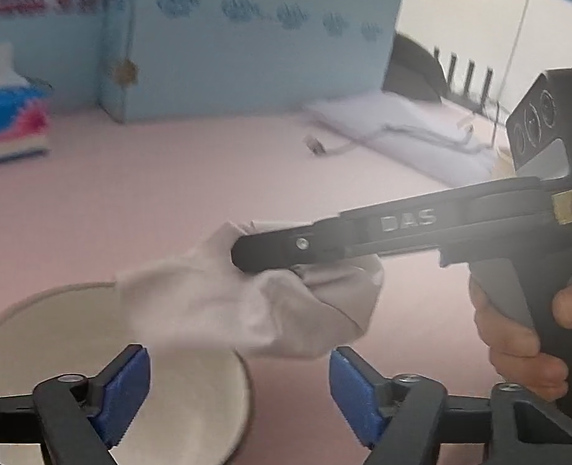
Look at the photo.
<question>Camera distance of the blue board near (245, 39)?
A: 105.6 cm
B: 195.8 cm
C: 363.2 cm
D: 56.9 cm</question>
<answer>D</answer>
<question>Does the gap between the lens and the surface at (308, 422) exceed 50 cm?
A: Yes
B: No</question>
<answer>B</answer>
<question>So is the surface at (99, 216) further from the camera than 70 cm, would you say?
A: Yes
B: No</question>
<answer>B</answer>
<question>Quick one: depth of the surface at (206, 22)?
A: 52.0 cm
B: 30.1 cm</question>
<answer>A</answer>
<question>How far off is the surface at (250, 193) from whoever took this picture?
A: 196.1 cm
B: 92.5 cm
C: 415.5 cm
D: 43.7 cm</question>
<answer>D</answer>
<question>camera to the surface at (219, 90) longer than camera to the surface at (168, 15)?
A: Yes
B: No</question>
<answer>A</answer>
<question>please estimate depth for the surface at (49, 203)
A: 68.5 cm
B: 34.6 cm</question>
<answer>B</answer>
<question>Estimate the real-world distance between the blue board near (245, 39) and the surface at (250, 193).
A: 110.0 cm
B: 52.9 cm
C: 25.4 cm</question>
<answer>C</answer>
